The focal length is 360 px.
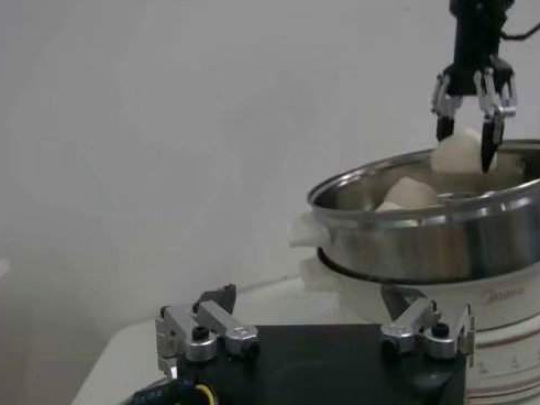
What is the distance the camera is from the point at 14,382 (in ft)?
2.474

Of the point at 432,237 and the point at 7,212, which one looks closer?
the point at 432,237

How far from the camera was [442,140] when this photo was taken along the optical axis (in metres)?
0.476

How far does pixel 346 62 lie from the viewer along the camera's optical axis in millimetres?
681

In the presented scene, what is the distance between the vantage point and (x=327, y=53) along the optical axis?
0.674 meters

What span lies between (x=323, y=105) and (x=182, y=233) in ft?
1.227

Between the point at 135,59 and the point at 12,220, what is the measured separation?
1.232 ft

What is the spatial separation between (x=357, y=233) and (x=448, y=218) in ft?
0.278

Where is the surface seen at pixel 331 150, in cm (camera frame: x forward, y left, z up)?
(71.4, -12.3, 10.3)

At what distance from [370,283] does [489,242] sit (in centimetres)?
11.4

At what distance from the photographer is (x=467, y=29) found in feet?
1.294

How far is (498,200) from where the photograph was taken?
0.914 ft

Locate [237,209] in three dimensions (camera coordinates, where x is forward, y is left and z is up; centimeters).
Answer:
(72.4, 6.4, -1.4)

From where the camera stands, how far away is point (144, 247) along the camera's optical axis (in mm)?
724

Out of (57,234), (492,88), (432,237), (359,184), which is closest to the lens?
(432,237)

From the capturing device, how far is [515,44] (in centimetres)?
70.0

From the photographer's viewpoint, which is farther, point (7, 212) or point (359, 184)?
point (7, 212)

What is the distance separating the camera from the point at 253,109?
26.97 inches

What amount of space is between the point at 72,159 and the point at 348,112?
1.719 ft

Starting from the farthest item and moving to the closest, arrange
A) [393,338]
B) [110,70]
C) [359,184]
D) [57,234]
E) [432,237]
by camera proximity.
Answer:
1. [57,234]
2. [110,70]
3. [359,184]
4. [432,237]
5. [393,338]

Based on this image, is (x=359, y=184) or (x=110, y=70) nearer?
(x=359, y=184)

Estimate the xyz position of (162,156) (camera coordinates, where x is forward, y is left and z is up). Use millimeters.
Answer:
(691, 201, 85)

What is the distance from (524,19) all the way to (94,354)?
3.631ft
